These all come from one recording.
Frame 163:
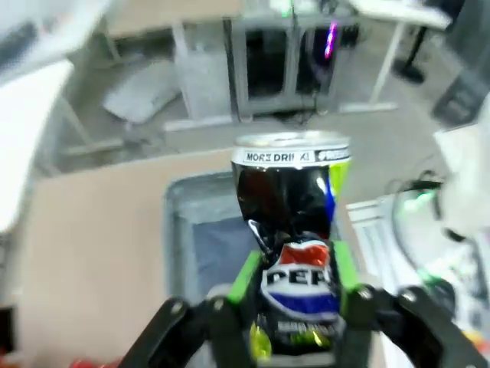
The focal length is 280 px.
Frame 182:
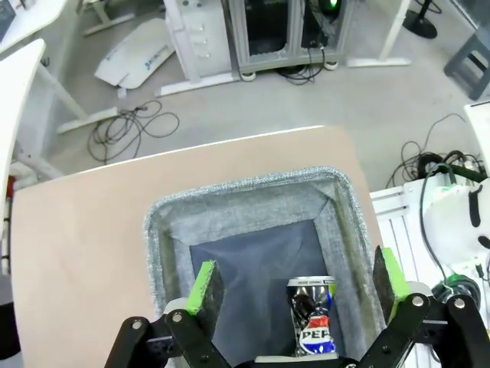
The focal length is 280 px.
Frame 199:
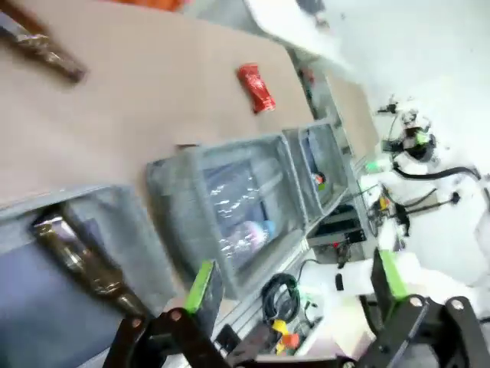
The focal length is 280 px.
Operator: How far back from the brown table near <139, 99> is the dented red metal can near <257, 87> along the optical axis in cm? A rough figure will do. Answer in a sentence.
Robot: Behind the brown table near <139, 99>, at a greater camera distance, sits the dented red metal can near <257, 87>, by 23 centimetres.
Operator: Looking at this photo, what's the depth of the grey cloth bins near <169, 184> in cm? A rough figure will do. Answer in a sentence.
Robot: The distance from the camera to the grey cloth bins near <169, 184> is 35 centimetres.
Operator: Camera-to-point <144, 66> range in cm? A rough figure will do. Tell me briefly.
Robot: Point <144, 66> has a depth from the camera of 44 centimetres.
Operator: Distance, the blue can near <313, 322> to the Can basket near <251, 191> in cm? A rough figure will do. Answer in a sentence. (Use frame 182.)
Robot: The real-world distance between the blue can near <313, 322> and the Can basket near <251, 191> is approximately 16 centimetres.
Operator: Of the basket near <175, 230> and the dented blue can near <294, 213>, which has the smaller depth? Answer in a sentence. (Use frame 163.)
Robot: Looking at the basket near <175, 230> and the dented blue can near <294, 213>, what sits nearer the lens is the dented blue can.
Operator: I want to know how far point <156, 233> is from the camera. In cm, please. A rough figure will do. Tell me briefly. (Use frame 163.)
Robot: The range from the camera to point <156, 233> is 42 centimetres.
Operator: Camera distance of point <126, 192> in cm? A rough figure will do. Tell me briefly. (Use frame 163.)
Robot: The scene depth at point <126, 192> is 46 centimetres.
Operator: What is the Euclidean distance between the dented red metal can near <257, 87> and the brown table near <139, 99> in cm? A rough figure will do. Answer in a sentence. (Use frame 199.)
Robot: Going straight from the dented red metal can near <257, 87> to the brown table near <139, 99> covers 32 centimetres.
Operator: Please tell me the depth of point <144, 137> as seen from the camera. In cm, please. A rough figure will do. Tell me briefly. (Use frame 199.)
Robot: The depth of point <144, 137> is 41 centimetres.
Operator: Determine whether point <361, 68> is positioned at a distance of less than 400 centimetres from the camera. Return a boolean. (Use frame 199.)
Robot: true
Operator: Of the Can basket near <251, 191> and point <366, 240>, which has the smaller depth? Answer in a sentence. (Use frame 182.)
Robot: Comparing how far the Can basket near <251, 191> and point <366, 240> are from the camera, the nearer is point <366, 240>.
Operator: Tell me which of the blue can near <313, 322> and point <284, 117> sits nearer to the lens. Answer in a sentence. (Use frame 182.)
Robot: Between the blue can near <313, 322> and point <284, 117>, the one closer to the camera is the blue can near <313, 322>.
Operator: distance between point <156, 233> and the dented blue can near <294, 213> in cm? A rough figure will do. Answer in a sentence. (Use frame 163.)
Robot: Point <156, 233> and the dented blue can near <294, 213> sit about 34 centimetres from each other.
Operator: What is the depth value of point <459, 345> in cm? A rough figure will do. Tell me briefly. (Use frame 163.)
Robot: Point <459, 345> sits 6 centimetres from the camera.
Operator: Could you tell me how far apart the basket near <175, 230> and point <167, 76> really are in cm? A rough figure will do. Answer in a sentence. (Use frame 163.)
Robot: Point <167, 76> lies at a distance from the basket near <175, 230> of about 189 centimetres.
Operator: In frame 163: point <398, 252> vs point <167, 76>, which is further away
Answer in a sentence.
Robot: Of point <398, 252> and point <167, 76>, the more remote from the camera is point <167, 76>.
